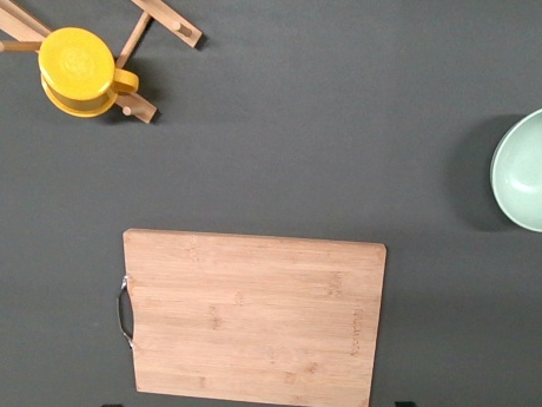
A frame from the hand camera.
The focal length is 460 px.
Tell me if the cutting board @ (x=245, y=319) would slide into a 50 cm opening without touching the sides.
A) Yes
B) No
A
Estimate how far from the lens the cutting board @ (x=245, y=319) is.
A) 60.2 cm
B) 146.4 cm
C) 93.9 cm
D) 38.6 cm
A
